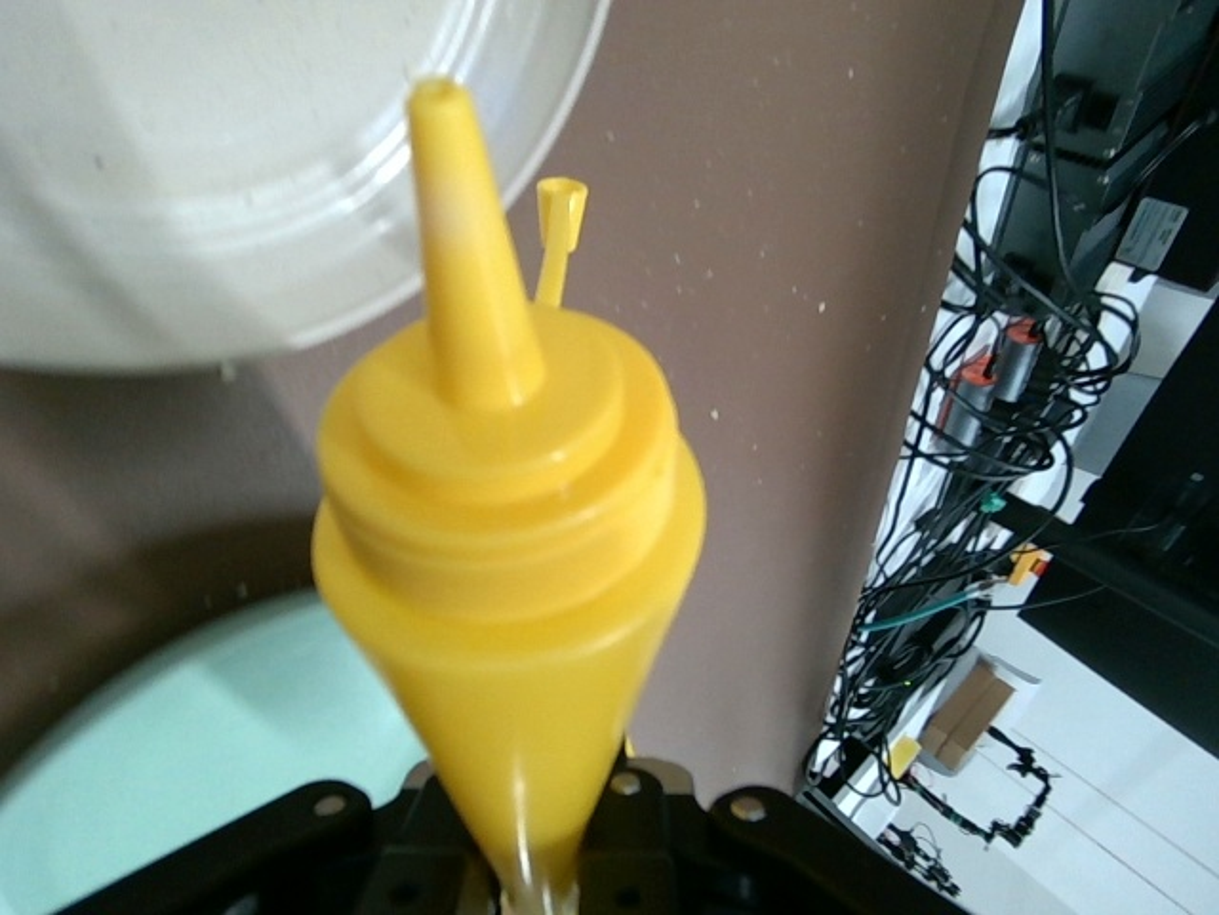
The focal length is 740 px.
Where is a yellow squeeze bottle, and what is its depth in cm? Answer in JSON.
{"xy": [515, 509], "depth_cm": 7.7}
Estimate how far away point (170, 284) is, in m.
0.16
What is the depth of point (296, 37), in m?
0.17
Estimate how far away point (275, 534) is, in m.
0.23
